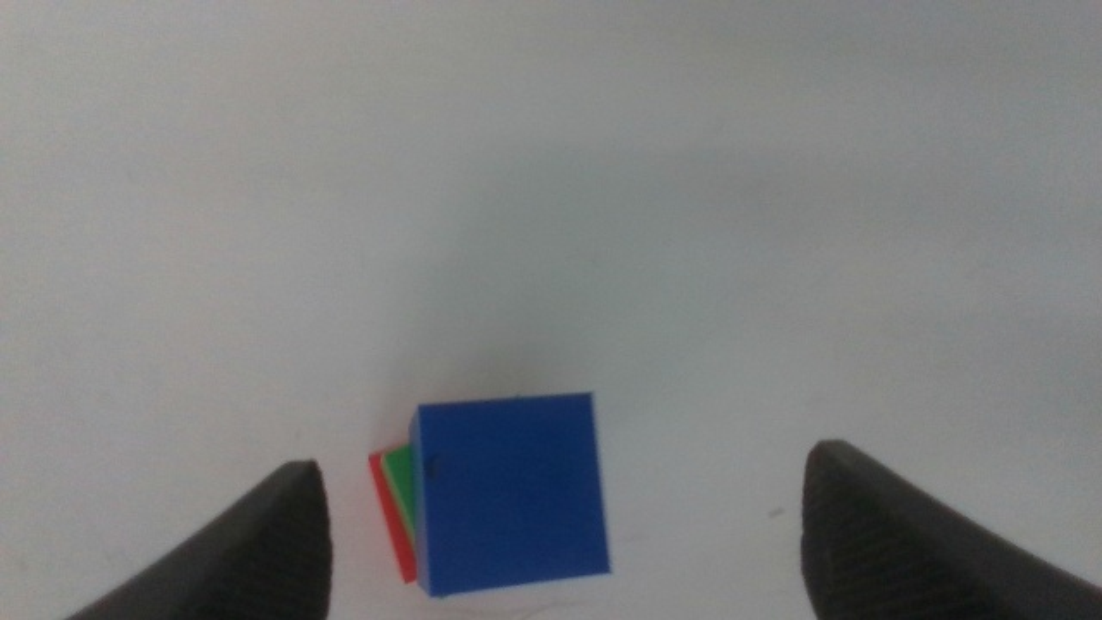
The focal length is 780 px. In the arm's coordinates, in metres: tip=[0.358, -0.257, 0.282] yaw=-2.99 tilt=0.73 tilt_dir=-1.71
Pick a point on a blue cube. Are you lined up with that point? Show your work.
Blue cube: pixel (513, 491)
Where the gripper would land if it went straight down: (486, 531)
Error right in the image ≈ 0.008 m
Error up in the image ≈ 0.010 m
Image right, in the arm's axes = (cos(yaw), sin(yaw)) = (cos(-2.99), sin(-2.99)) = (-0.989, -0.151)
Image up, in the arm's axes = (-sin(yaw), cos(yaw)) = (0.151, -0.989)
Move = error right * image right + error up * image up = 0.008 * (-0.989, -0.151) + 0.010 * (0.151, -0.989) = (-0.006, -0.011) m
Target = tip + move = (0.358, -0.257) + (-0.006, -0.011) = (0.352, -0.268) m
Distance to move = sqrt((-0.006)^2 + (-0.011)^2) = 0.013 m
Lined up (within 0.02 m)? 0.013 < 0.02, so yes
